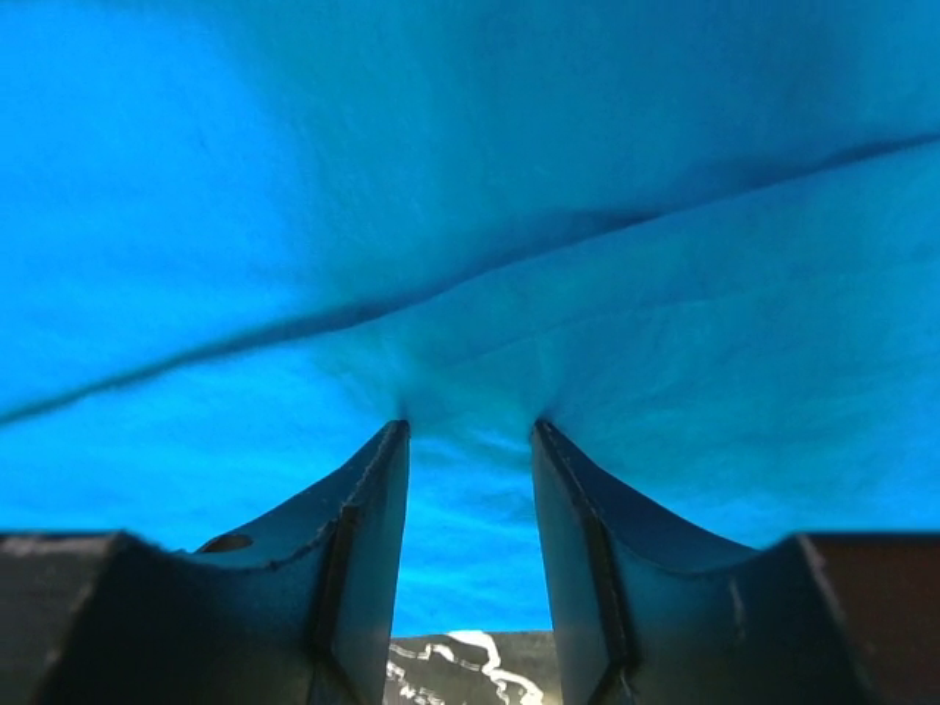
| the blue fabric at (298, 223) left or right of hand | left |
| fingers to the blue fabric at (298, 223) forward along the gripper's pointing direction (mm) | 18 |
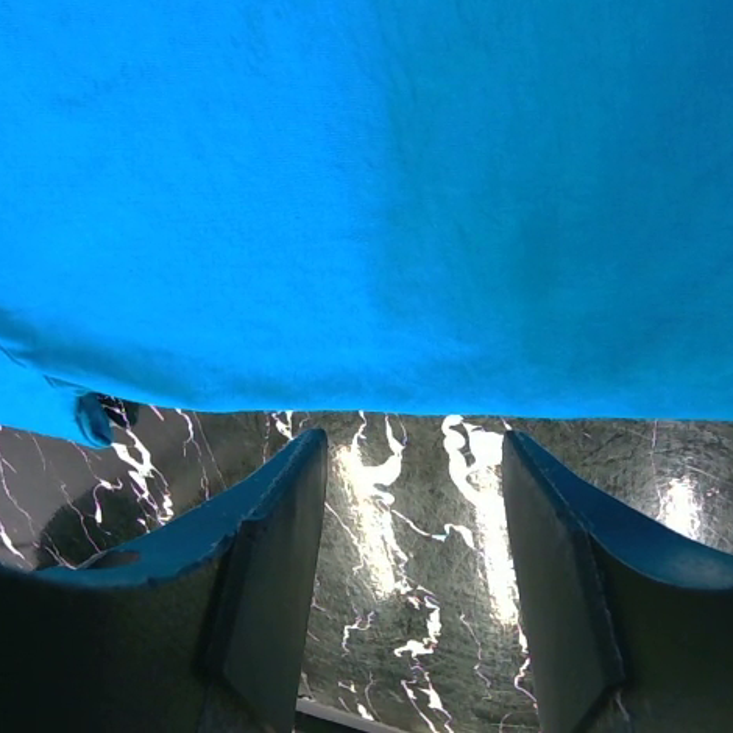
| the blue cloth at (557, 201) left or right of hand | right |
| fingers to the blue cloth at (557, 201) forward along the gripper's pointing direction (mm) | 41 |
